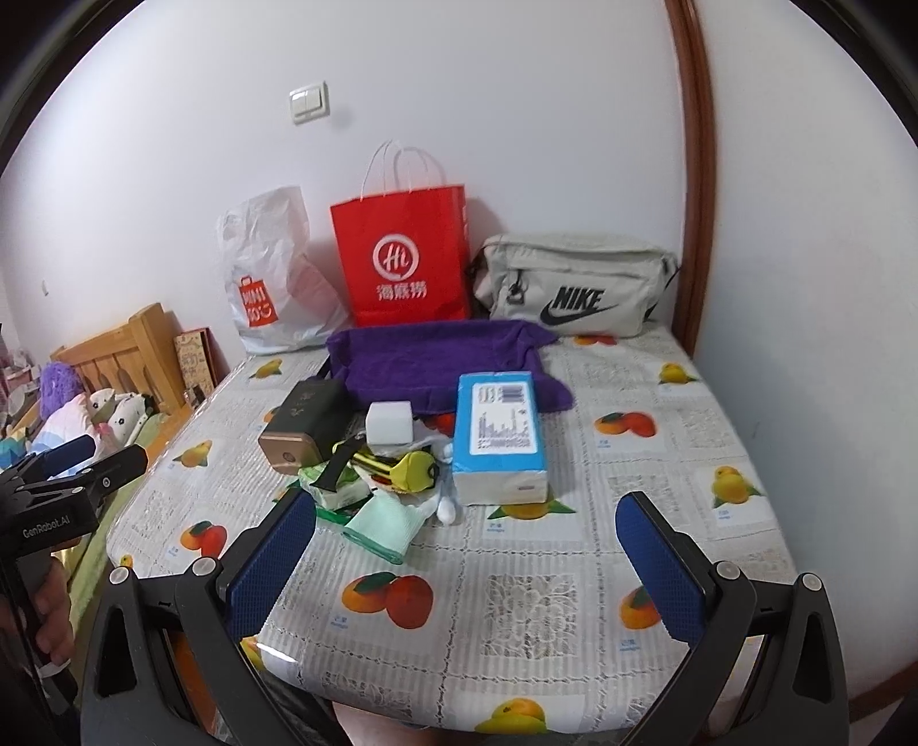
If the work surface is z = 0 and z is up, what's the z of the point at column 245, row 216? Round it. 0.30 m
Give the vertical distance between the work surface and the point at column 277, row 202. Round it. 0.31 m
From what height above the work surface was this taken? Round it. 0.30 m
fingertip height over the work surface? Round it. 0.20 m
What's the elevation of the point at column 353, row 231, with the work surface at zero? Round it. 0.22 m
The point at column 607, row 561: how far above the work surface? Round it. 0.00 m
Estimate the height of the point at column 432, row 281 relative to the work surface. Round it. 0.11 m
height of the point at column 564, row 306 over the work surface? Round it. 0.06 m
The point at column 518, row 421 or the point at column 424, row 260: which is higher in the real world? the point at column 424, row 260
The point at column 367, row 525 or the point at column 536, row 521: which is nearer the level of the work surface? the point at column 536, row 521
